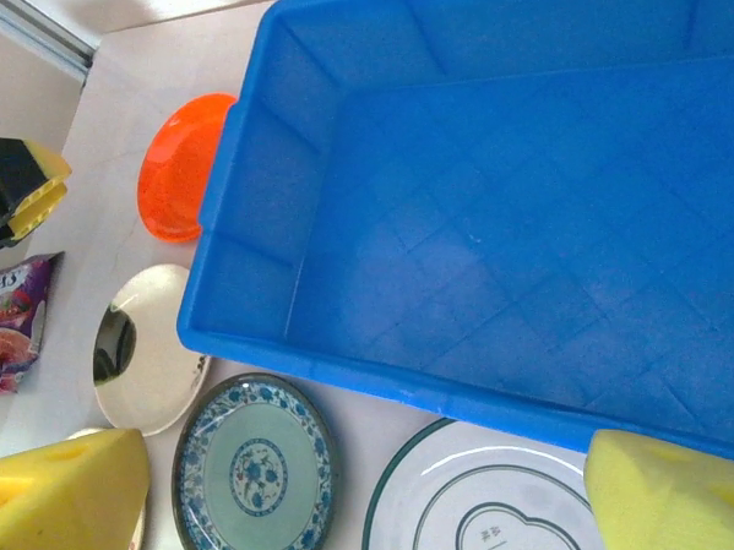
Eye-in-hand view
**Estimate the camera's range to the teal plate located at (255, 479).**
around 14 inches

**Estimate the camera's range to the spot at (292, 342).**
around 14 inches

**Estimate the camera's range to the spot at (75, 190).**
around 22 inches

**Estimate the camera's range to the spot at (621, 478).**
around 3 inches

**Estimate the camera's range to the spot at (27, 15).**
around 24 inches

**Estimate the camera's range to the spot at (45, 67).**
around 25 inches

